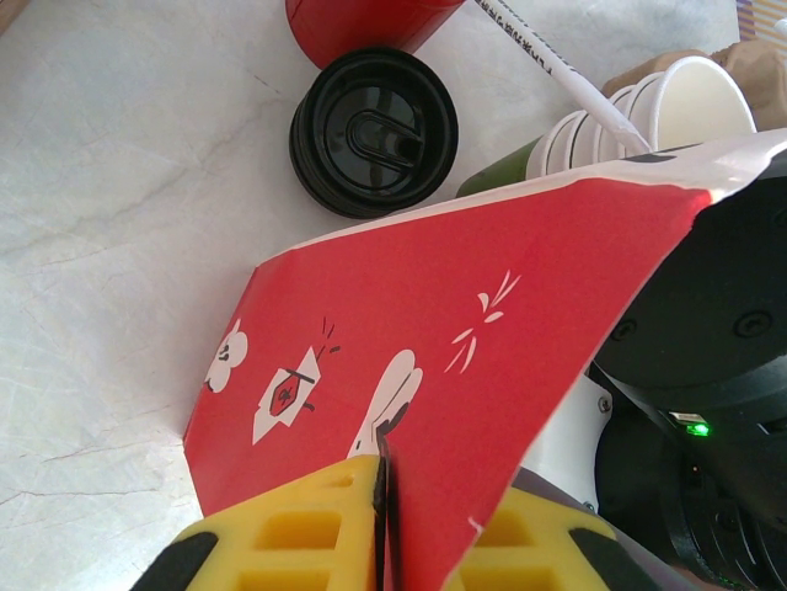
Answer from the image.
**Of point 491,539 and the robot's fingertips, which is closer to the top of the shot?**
the robot's fingertips

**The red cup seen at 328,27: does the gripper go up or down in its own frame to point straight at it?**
up

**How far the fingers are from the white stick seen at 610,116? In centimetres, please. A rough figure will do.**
14cm

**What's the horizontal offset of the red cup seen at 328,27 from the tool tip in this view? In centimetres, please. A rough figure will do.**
3cm to the left

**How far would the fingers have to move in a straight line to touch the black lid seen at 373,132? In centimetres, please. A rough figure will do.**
23cm

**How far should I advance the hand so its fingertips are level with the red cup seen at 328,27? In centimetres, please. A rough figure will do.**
25cm

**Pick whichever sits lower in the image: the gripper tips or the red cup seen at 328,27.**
the gripper tips

